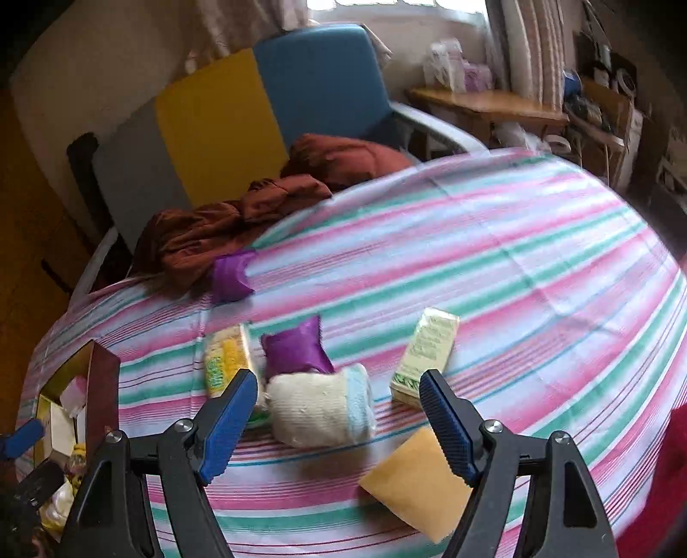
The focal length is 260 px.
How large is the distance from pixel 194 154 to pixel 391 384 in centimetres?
89.3

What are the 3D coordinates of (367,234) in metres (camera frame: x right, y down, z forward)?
(0.037, -0.080, 0.312)

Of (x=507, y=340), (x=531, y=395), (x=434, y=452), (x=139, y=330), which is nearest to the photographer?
(x=434, y=452)

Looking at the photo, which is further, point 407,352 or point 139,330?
point 139,330

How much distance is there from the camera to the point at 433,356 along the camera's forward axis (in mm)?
175

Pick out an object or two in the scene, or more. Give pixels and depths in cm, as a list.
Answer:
- cream sock roll (318, 406): 16.0 cm
- yellow sponge (419, 485): 12.0 cm
- yellow-green packet (228, 359): 22.1 cm
- pale green box (427, 356): 17.5 cm
- purple pouch (296, 350): 20.6 cm

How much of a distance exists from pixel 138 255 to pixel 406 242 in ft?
1.502

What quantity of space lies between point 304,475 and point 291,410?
0.059 meters

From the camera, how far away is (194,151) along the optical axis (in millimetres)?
673

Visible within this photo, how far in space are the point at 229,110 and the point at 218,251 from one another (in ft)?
2.073

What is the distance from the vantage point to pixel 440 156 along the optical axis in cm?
114.9

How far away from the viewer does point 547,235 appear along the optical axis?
0.250m

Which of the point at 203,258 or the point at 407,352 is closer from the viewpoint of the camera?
the point at 407,352

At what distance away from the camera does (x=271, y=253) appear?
0.326 metres

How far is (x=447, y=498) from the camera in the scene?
0.109m

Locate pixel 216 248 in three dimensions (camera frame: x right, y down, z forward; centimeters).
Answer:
(-16.4, -7.1, 32.9)

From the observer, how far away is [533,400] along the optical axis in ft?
0.514

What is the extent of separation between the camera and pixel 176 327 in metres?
0.285
